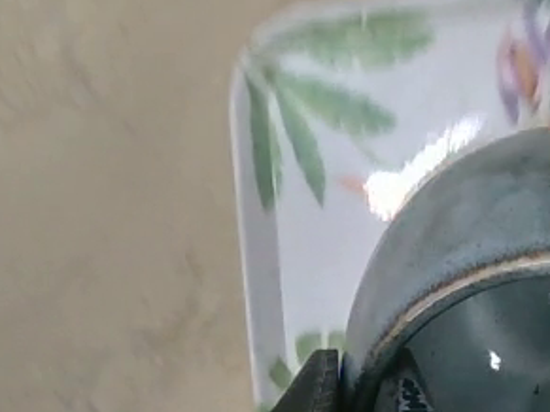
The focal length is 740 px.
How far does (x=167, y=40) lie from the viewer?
38.5 cm

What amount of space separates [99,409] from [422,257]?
354mm

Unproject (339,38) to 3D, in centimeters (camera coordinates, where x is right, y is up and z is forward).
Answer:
(3.0, 7.5, 33.6)

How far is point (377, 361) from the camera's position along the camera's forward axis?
0.119 meters

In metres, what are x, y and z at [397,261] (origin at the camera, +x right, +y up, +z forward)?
(0.021, -0.010, 0.126)

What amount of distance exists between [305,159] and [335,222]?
3.3cm

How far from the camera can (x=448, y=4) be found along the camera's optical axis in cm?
30.7

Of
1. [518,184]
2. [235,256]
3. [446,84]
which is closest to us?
[518,184]

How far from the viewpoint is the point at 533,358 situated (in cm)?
16.8

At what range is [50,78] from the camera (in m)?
0.423

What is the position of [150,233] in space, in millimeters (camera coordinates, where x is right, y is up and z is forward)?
(-64, -15, 402)

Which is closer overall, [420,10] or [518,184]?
[518,184]

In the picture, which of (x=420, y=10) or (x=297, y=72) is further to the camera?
(x=297, y=72)

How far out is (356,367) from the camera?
0.404ft

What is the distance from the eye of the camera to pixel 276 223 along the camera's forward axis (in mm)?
361

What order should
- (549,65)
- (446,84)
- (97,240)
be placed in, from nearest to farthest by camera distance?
(549,65)
(446,84)
(97,240)

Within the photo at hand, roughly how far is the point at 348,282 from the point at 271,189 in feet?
0.191

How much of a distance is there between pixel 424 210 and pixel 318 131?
0.216 meters

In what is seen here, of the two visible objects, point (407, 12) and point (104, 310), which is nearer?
point (407, 12)

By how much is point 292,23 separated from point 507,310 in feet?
0.671

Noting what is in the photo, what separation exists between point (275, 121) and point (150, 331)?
5.39 inches

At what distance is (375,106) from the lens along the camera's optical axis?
0.330 meters

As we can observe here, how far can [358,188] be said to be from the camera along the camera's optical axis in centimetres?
33.8
